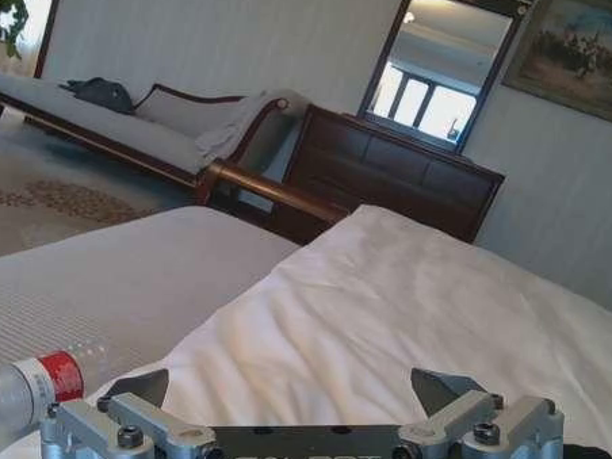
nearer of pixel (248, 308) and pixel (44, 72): Pixel (248, 308)
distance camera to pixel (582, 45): 3.16m
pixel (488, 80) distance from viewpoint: 3.25m
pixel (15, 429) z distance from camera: 0.45m
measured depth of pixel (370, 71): 3.38m
